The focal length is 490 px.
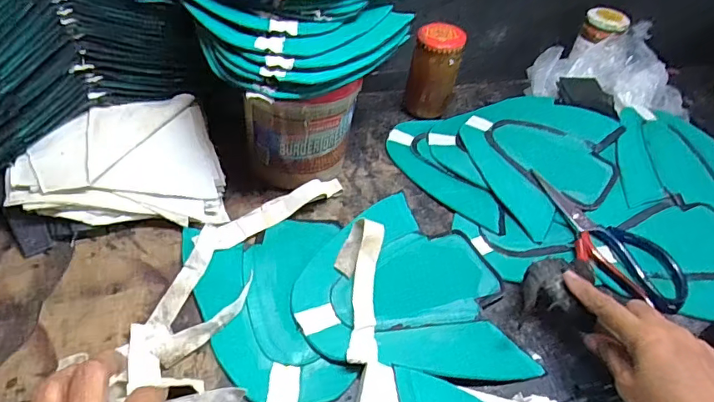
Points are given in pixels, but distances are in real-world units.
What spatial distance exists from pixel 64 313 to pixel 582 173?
0.542 metres

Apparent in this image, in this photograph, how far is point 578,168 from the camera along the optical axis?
22.36 inches

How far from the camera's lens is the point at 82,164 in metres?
0.430

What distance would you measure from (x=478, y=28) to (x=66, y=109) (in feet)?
1.775

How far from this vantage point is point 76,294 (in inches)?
16.02

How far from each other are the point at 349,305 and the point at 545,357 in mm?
177

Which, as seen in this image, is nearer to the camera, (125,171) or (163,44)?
(125,171)

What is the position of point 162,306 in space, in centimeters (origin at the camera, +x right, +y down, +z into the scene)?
(-16.3, 8.8, 40.6)

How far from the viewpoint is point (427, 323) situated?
0.418 metres

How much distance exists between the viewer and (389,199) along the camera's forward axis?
0.532 meters

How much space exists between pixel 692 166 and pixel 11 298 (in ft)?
2.421

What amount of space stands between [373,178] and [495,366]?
0.245 m

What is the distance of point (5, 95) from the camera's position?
418 millimetres

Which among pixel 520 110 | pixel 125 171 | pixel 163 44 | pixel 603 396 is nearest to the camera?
pixel 603 396

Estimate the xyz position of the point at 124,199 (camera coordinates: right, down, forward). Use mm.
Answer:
(-212, -1, 443)

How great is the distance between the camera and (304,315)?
0.414 meters

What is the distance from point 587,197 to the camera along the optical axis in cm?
54.2

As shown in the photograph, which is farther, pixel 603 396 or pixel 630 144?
pixel 630 144

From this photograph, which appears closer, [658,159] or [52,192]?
[52,192]

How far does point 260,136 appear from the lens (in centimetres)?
48.9

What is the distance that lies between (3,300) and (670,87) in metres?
0.809

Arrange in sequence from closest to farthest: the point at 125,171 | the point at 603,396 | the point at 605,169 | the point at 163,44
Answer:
the point at 603,396 < the point at 125,171 < the point at 163,44 < the point at 605,169

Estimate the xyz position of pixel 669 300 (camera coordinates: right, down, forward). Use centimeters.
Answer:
(30.4, 9.7, 47.2)
